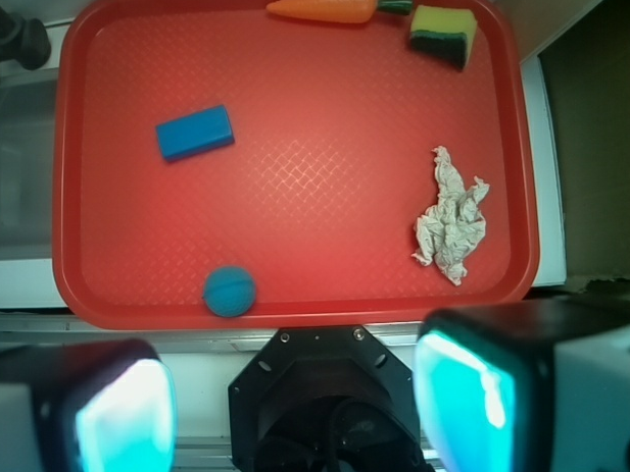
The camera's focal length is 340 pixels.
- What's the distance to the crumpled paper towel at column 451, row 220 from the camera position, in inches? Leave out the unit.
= 11.2
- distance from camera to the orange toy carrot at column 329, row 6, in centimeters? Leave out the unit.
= 30.2
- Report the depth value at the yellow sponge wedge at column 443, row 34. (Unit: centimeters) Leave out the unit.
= 30.3
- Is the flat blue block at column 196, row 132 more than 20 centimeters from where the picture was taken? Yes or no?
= Yes.
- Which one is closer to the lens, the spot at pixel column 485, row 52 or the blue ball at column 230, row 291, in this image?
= blue ball at column 230, row 291
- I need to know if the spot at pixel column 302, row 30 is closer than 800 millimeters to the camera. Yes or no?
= Yes.
